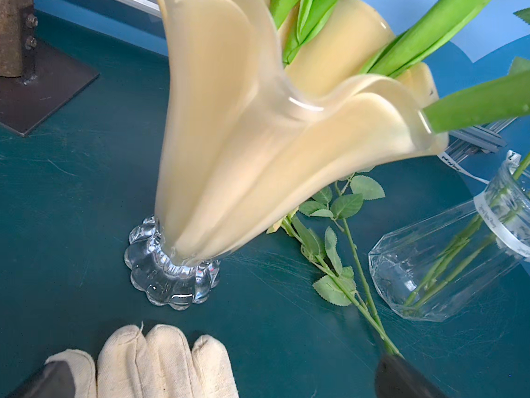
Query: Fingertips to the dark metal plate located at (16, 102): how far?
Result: 322 mm
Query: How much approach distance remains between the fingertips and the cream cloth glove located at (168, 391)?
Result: 71 mm
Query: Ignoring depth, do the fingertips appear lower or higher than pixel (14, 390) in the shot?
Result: higher
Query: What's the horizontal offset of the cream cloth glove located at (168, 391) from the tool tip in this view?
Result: 41 mm left
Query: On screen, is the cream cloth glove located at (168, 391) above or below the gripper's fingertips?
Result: below
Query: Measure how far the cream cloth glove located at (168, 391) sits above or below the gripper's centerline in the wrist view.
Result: 134 mm down
